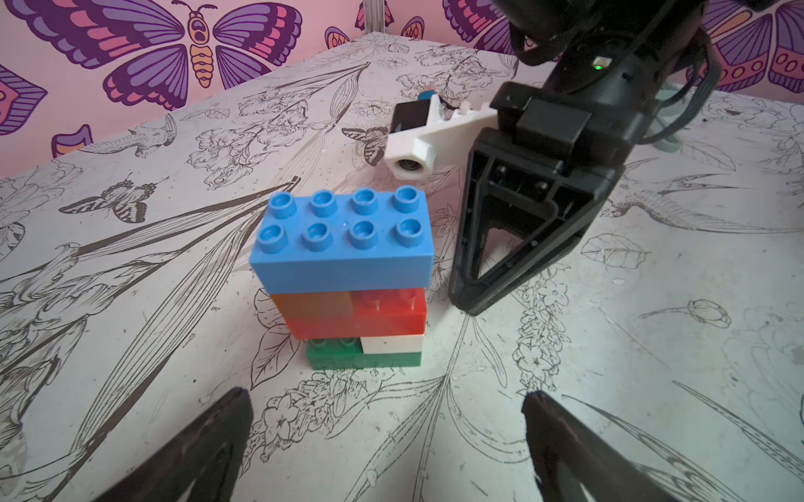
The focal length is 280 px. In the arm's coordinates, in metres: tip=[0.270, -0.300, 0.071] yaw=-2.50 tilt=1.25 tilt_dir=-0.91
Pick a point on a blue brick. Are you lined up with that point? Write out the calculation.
Blue brick: at (343, 243)
Going straight down, the gripper lands at: (394, 450)
Offset right in the image ≈ -0.015 m
Offset up in the image ≈ 0.037 m
Image right, in the arm's axes = (cos(yaw), sin(yaw)) = (cos(-2.50), sin(-2.50)) = (-0.801, -0.598)
Image up, in the arm's axes = (-sin(yaw), cos(yaw)) = (0.598, -0.801)
Move = offset right × image right + offset up × image up = -0.015 × (-0.801, -0.598) + 0.037 × (0.598, -0.801) = (0.034, -0.021) m
Goal = tip + move = (0.270, -0.300) + (0.034, -0.021) = (0.304, -0.321) m
Distance to move = √(0.034² + (-0.021)²) = 0.040 m
Lined up (within 0.02 m)? 0.040 ≥ 0.02, so no
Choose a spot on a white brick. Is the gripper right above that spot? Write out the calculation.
White brick: at (391, 343)
Going straight down, the gripper lands at: (394, 450)
Offset right in the image ≈ -0.001 m
Offset up in the image ≈ 0.036 m
Image right, in the arm's axes = (cos(yaw), sin(yaw)) = (cos(-2.50), sin(-2.50)) = (-0.801, -0.598)
Image up, in the arm's axes = (-sin(yaw), cos(yaw)) = (0.598, -0.801)
Move = offset right × image right + offset up × image up = -0.001 × (-0.801, -0.598) + 0.036 × (0.598, -0.801) = (0.022, -0.028) m
Goal = tip + move = (0.270, -0.300) + (0.022, -0.028) = (0.292, -0.328) m
Distance to move = √(0.022² + (-0.028)²) = 0.036 m
Lined up (within 0.02 m)? 0.036 ≥ 0.02, so no
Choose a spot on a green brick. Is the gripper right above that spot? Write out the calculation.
Green brick: at (348, 359)
Going straight down, the gripper lands at: (394, 450)
Offset right in the image ≈ -0.024 m
Offset up in the image ≈ 0.036 m
Image right, in the arm's axes = (cos(yaw), sin(yaw)) = (cos(-2.50), sin(-2.50)) = (-0.801, -0.598)
Image up, in the arm's axes = (-sin(yaw), cos(yaw)) = (0.598, -0.801)
Move = offset right × image right + offset up × image up = -0.024 × (-0.801, -0.598) + 0.036 × (0.598, -0.801) = (0.041, -0.014) m
Goal = tip + move = (0.270, -0.300) + (0.041, -0.014) = (0.311, -0.314) m
Distance to move = √(0.041² + (-0.014)²) = 0.043 m
Lined up (within 0.02 m)? 0.043 ≥ 0.02, so no
